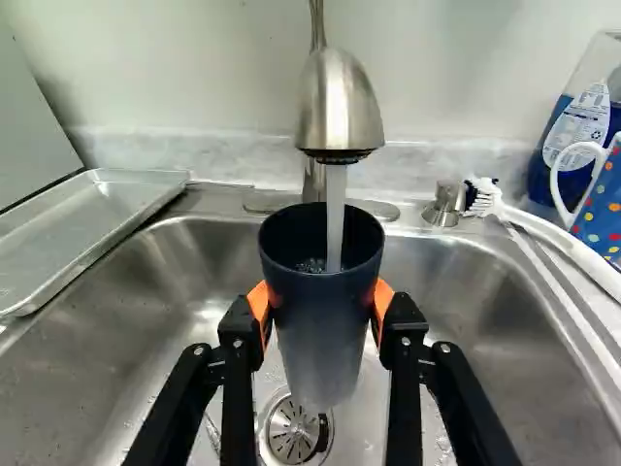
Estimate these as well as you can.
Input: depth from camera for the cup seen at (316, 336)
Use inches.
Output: 5.3 inches
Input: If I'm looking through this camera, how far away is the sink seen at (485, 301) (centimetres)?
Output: 32.8 centimetres
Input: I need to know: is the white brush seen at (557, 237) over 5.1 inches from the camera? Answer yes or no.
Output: yes
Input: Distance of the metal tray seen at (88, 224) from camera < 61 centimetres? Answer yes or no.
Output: yes
